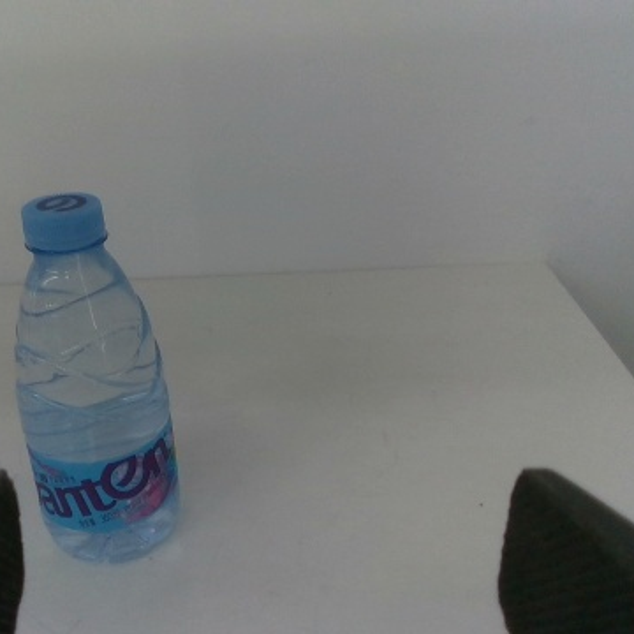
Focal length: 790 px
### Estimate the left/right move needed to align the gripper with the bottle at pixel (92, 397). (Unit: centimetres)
5.8 cm to the left

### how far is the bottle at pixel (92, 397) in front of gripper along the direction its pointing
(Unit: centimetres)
Approximately 19.4 cm

